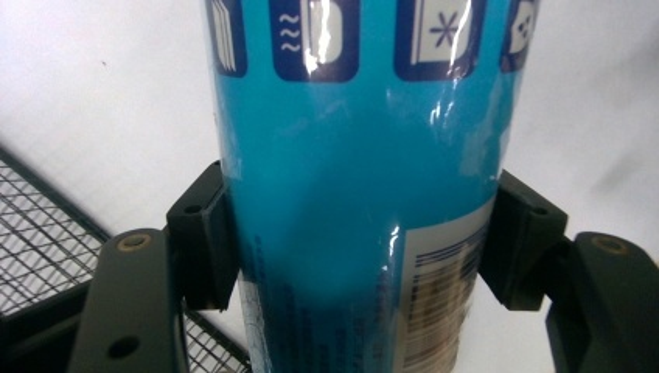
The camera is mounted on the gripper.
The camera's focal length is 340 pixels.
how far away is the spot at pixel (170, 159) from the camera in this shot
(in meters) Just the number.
0.23
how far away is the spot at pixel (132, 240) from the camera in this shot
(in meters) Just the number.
0.07
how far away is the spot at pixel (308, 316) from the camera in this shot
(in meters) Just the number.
0.07
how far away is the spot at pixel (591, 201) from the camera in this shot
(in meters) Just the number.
0.22
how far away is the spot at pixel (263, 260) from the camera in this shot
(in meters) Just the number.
0.07
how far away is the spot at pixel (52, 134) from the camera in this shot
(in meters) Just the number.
0.23
